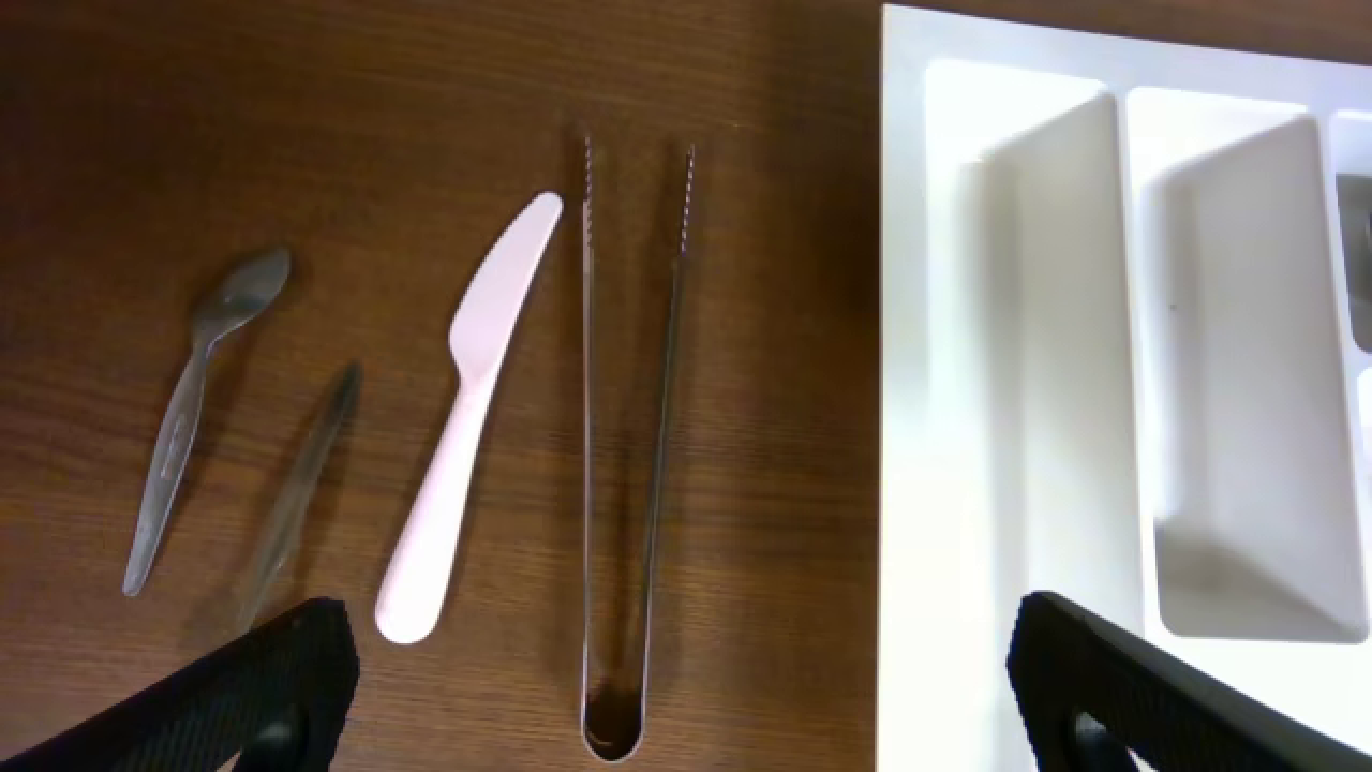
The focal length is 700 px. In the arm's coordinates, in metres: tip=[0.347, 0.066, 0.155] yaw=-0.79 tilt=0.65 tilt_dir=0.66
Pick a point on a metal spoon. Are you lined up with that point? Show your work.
Metal spoon: at (254, 281)
Spot straight below the gripper: (642, 562)
Offset right in the picture ≈ -0.146 m
Offset up in the picture ≈ 0.101 m
Picture right, in the arm's axes = (cos(yaw), sin(yaw)) = (cos(-0.79), sin(-0.79)) = (0.704, -0.710)
Picture up, in the arm's axes = (-sin(yaw), cos(yaw)) = (0.710, 0.704)
Move = offset right · picture right + offset up · picture up = -0.146 · (0.704, -0.710) + 0.101 · (0.710, 0.704) = (-0.031, 0.175) m
Target = tip + move = (0.347, 0.066) + (-0.031, 0.175) = (0.316, 0.241) m
Length of the move = √((-0.031)² + 0.175²) = 0.178 m
Lined up (within 0.02 m)? 0.178 ≥ 0.02, so no
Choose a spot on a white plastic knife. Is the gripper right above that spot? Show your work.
White plastic knife: at (487, 312)
Spot straight below the gripper: (642, 562)
Offset right in the picture ≈ -0.061 m
Offset up in the picture ≈ 0.092 m
Picture right, in the arm's axes = (cos(yaw), sin(yaw)) = (cos(-0.79), sin(-0.79)) = (0.704, -0.710)
Picture up, in the arm's axes = (-sin(yaw), cos(yaw)) = (0.710, 0.704)
Move = offset right · picture right + offset up · picture up = -0.061 · (0.704, -0.710) + 0.092 · (0.710, 0.704) = (0.022, 0.108) m
Target = tip + move = (0.347, 0.066) + (0.022, 0.108) = (0.369, 0.174) m
Length of the move = √(0.022² + 0.108²) = 0.110 m
Lined up (within 0.02 m)? 0.110 ≥ 0.02, so no
